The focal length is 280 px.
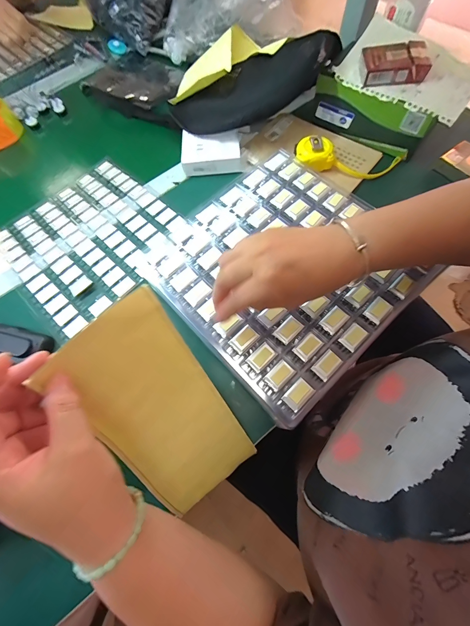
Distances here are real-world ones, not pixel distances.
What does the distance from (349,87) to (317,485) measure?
0.546 m

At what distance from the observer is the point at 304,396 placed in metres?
0.277

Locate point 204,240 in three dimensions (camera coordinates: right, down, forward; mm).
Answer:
(-39, -93, 356)

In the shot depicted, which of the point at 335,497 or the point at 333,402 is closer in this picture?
the point at 335,497

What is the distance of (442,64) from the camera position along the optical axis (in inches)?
16.36

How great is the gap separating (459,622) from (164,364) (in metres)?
0.242

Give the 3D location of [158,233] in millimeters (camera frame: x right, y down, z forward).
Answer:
(-122, -127, 444)

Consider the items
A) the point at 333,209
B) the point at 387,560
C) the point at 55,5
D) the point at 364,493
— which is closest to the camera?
the point at 387,560

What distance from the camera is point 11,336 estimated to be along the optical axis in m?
0.366

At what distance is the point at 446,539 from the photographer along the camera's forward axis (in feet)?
0.582

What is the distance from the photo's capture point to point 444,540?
0.177 meters

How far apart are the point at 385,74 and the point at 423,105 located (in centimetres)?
7.2

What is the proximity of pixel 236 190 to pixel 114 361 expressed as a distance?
0.275 meters

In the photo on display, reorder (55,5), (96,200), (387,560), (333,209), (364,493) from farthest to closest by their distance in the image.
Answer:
(55,5) → (96,200) → (333,209) → (364,493) → (387,560)

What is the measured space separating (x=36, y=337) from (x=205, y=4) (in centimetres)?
73.8

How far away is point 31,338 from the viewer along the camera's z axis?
1.210 ft

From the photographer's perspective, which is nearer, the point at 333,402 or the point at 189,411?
the point at 189,411

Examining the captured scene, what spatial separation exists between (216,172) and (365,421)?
1.423 ft

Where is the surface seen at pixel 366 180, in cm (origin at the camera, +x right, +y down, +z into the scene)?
(21.5, -21.7, 45.8)

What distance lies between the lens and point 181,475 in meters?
0.296

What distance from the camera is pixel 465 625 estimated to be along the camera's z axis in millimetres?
145

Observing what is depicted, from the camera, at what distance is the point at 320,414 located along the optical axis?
409 millimetres

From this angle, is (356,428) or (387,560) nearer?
(387,560)
